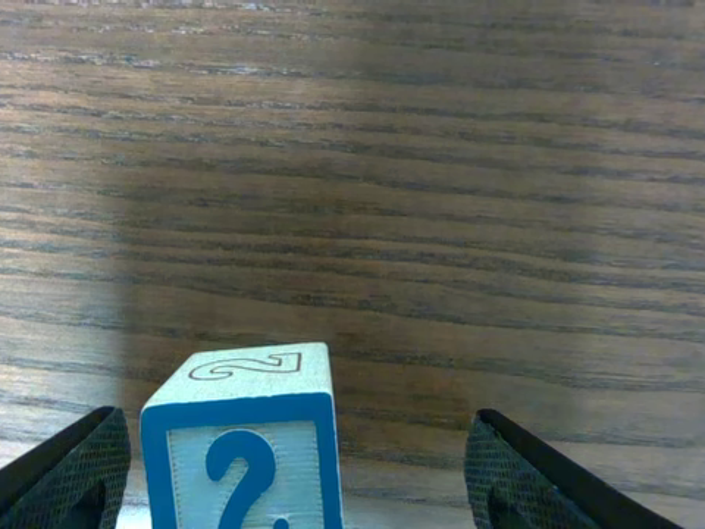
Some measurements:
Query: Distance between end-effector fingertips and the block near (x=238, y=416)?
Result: 3.1cm
